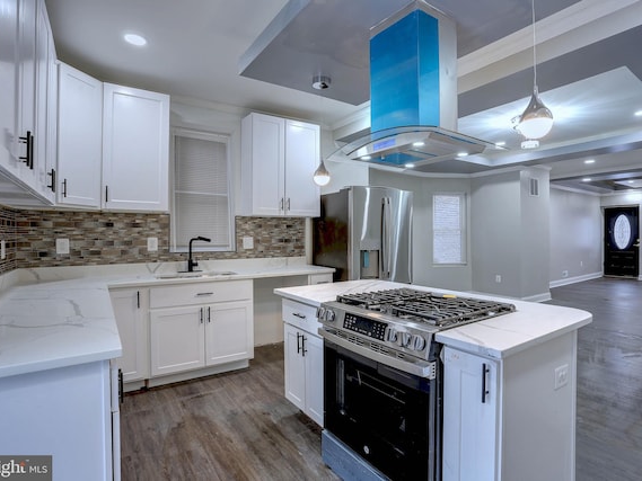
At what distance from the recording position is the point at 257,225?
159 inches

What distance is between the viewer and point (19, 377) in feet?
3.43

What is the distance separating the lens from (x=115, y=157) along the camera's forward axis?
9.79 ft

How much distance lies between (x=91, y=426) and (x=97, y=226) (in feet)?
8.23

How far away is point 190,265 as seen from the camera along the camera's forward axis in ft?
11.4

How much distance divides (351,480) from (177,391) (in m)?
1.78

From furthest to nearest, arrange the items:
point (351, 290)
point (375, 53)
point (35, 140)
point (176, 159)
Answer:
point (176, 159), point (351, 290), point (375, 53), point (35, 140)

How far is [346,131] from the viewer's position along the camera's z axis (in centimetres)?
421

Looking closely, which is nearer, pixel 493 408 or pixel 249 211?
pixel 493 408

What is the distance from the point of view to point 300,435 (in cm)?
228

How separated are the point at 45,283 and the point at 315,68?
2544mm

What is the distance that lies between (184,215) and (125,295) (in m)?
1.12

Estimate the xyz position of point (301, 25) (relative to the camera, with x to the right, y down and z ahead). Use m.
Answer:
(-0.10, -1.20, 1.97)

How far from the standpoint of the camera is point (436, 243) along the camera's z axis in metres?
6.72

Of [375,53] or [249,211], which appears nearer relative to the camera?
[375,53]

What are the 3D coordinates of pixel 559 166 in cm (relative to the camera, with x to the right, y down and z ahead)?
(438, -137, 630)

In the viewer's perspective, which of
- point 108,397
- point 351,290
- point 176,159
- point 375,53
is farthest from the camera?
point 176,159

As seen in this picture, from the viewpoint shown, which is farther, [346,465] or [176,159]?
[176,159]

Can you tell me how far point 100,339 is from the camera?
48.8 inches

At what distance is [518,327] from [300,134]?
3078mm

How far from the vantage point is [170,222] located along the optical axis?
3.59m

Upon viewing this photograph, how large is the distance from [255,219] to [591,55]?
3.21 m

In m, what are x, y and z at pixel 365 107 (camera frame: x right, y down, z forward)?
(0.48, -1.43, 3.78)
